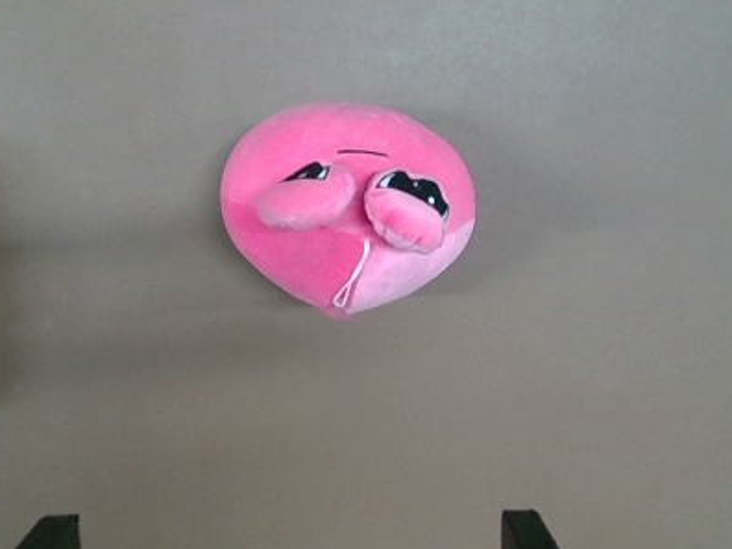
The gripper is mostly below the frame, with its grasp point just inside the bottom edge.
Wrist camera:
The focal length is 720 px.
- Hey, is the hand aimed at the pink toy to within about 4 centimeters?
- Nope.
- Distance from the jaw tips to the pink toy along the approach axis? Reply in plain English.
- In the pointing direction, the distance still to close between the jaws and the pink toy is 27.0 centimeters.
